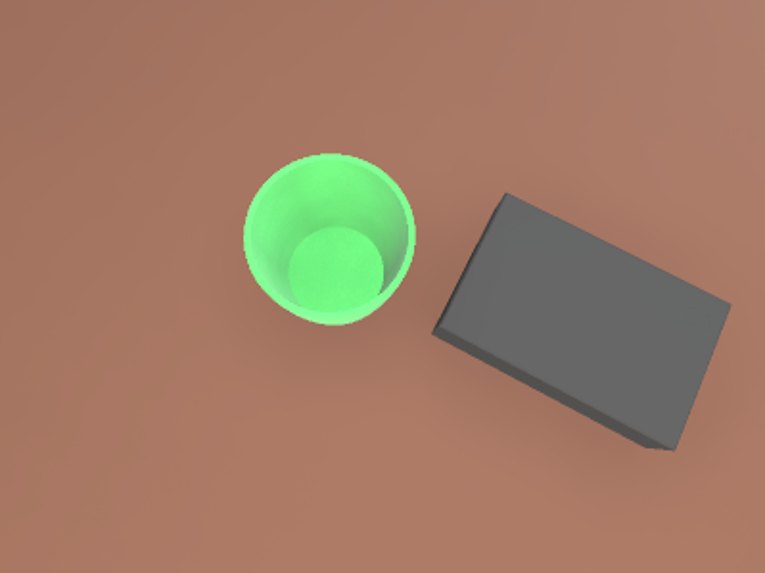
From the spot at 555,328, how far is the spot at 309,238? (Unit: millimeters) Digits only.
109

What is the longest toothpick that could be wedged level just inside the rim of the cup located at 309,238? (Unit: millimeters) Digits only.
54

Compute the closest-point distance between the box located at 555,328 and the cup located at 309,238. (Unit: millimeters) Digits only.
22

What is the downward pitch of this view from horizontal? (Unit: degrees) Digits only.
79

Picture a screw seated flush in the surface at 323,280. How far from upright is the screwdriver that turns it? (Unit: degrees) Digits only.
0

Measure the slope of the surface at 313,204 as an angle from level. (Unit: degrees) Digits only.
83

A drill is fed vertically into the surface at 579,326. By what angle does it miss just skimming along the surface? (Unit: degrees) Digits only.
90

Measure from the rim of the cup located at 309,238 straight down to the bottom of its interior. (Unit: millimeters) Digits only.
63

